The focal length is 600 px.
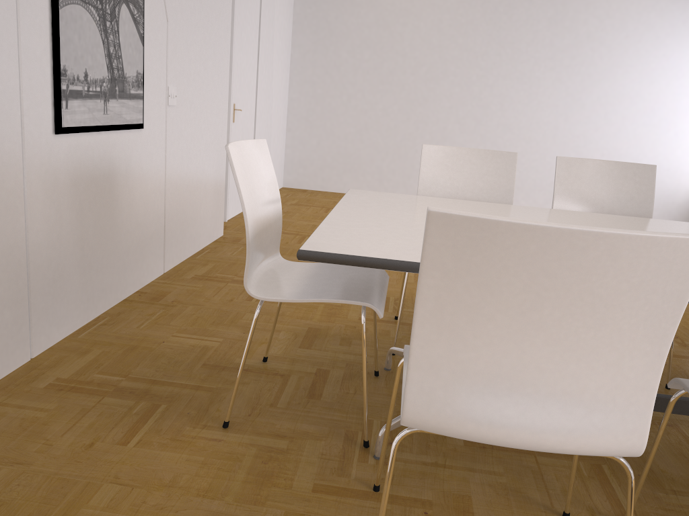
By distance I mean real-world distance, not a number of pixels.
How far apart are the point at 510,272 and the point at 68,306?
217 cm

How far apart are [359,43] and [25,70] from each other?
5.44 m

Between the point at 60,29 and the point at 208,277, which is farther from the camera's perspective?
the point at 208,277

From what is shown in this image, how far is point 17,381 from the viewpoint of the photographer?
2.19 metres

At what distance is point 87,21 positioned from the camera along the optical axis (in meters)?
2.48

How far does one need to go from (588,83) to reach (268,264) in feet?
19.5

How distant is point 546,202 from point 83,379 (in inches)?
243

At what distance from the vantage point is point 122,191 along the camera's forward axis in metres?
2.98

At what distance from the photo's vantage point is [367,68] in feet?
23.5

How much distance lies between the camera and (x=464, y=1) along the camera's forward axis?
22.6ft

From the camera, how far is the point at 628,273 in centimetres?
100

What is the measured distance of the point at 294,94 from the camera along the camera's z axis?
734 centimetres

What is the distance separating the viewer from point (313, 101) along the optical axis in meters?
7.33

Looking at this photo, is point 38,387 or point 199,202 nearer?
point 38,387

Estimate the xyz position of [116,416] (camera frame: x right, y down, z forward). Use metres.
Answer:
(-0.77, 0.58, 2.01)

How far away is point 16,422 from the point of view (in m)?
1.93

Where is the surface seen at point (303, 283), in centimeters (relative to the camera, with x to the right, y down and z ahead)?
(-14, 13, 208)

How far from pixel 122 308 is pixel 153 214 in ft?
2.06

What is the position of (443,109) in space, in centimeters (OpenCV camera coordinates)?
(119, -163, 717)

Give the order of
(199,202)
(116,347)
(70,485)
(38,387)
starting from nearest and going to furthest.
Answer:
(70,485) → (38,387) → (116,347) → (199,202)

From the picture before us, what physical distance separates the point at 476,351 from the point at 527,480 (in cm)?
95

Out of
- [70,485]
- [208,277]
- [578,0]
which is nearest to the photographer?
[70,485]

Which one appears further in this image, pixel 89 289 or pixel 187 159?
pixel 187 159
